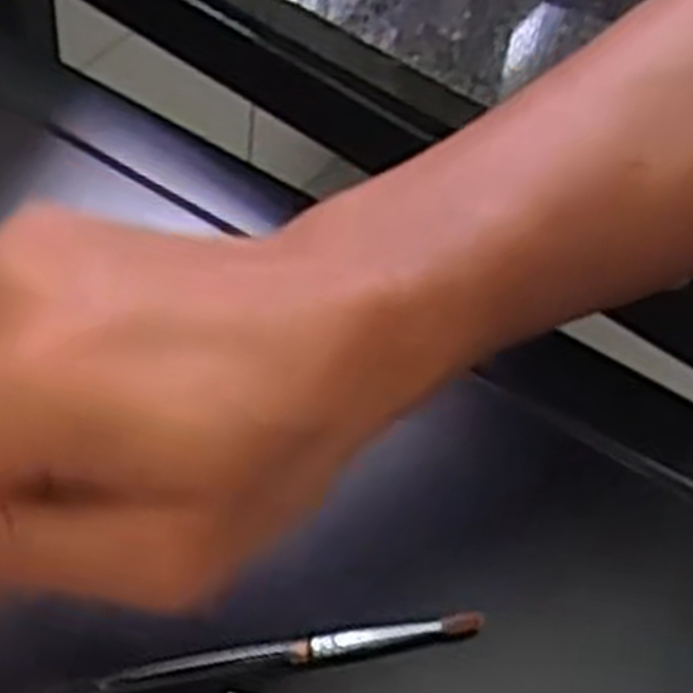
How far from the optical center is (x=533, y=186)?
0.32m

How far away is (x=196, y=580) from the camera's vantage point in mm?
279

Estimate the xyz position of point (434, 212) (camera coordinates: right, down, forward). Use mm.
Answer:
(23, -35, 324)

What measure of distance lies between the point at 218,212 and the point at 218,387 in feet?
0.69

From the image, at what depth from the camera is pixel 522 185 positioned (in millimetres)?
323

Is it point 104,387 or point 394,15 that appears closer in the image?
point 104,387

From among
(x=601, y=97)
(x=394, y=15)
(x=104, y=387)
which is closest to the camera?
(x=104, y=387)

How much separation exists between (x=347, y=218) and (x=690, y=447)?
0.17 metres

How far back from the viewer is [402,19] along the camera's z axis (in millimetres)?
433

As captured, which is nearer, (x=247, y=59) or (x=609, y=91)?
(x=609, y=91)

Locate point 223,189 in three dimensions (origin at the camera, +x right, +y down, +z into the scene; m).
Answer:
(-0.047, -0.060, 0.476)

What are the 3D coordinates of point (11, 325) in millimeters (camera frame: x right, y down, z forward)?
(-70, -4, 259)

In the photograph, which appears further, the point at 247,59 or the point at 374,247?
the point at 247,59

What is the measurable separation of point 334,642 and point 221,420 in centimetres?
12.7

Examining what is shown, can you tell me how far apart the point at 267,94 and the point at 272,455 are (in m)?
0.22

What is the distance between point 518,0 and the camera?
17.54 inches

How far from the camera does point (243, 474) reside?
27.5 cm

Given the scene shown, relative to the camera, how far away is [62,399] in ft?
0.84

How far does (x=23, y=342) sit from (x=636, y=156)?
166 mm

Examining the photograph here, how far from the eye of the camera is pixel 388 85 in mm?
433

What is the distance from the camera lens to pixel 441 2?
0.44 metres

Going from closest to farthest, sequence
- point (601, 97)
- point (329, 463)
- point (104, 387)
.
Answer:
point (104, 387)
point (329, 463)
point (601, 97)
